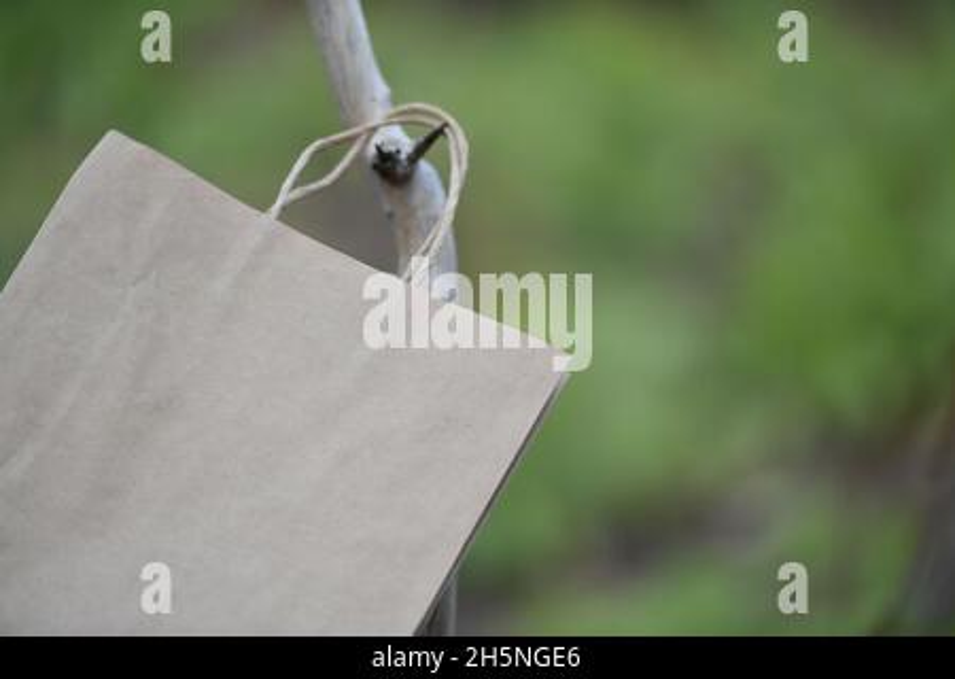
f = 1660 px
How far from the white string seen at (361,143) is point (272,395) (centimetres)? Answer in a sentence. The 3D distance between point (272,395) and the white string seen at (361,143) comes to 13.7 centimeters.
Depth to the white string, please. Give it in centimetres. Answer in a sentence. The white string lies at roughly 76.0 centimeters from the camera.
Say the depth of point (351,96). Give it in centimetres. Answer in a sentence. The estimated depth of point (351,96) from the camera is 78.7 centimeters.
